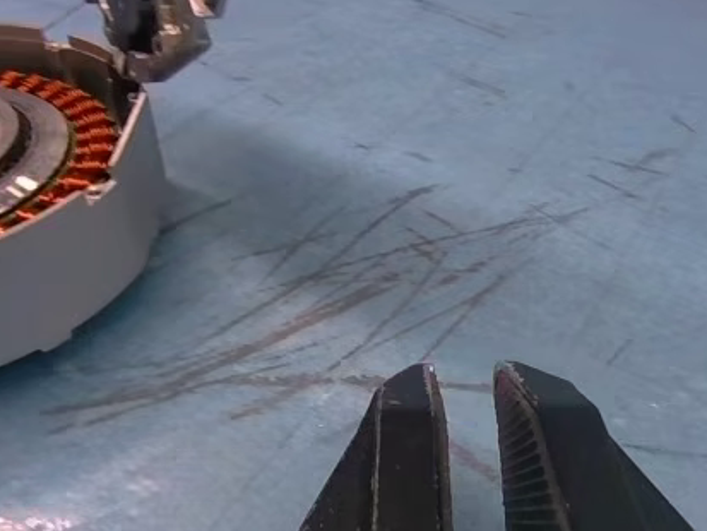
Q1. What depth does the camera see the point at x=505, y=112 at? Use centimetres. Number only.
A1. 20.8

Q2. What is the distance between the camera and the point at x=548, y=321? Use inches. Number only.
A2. 5.6

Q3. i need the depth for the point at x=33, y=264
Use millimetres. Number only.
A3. 117

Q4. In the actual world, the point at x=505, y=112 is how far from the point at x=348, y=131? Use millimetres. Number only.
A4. 49

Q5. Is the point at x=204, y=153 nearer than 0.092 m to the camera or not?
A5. No

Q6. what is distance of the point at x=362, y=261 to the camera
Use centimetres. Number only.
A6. 15.8

